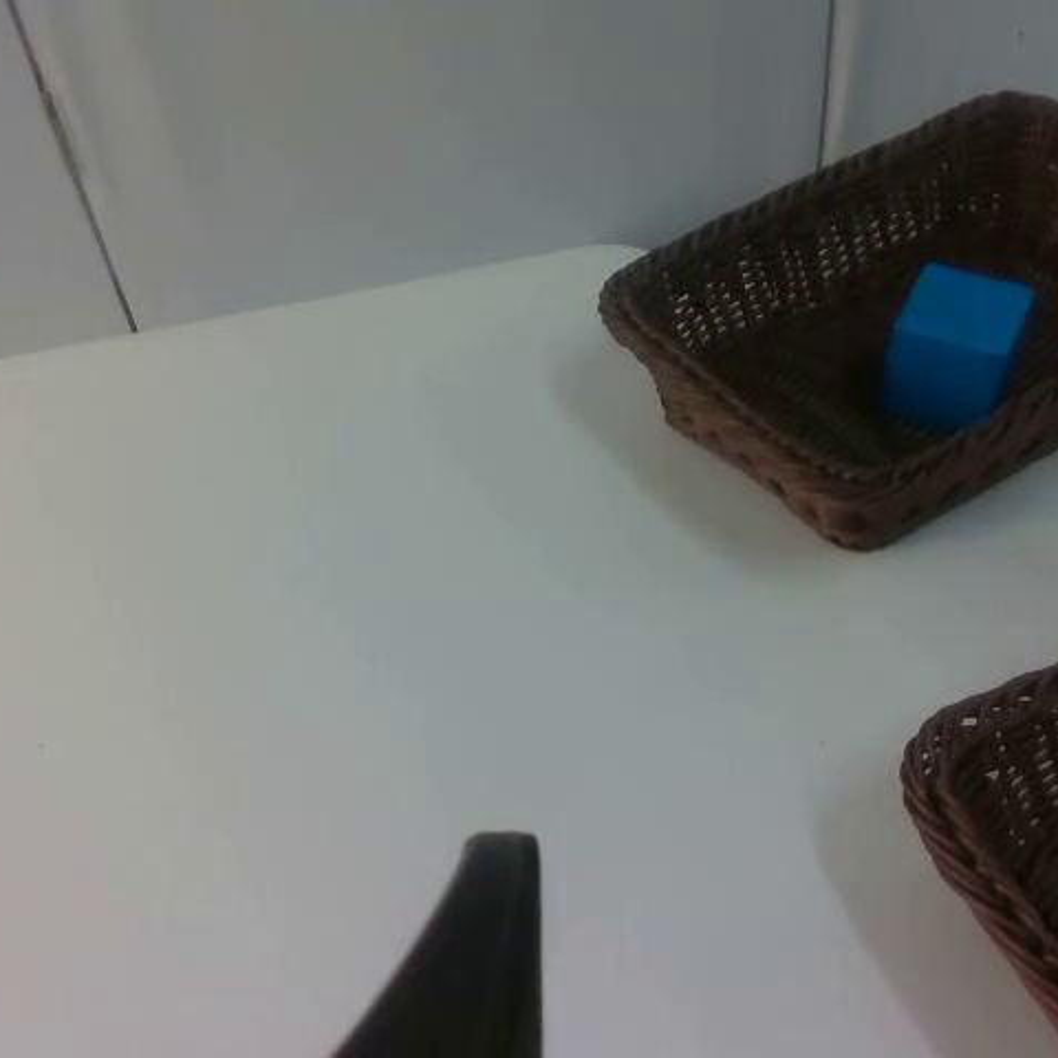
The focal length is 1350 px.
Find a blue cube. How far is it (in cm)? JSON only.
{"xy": [957, 342], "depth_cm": 58.4}
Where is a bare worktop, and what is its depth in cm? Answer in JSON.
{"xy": [270, 616], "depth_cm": 59.9}
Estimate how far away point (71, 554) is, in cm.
63.7
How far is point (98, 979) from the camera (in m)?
0.485
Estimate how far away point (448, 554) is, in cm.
61.8
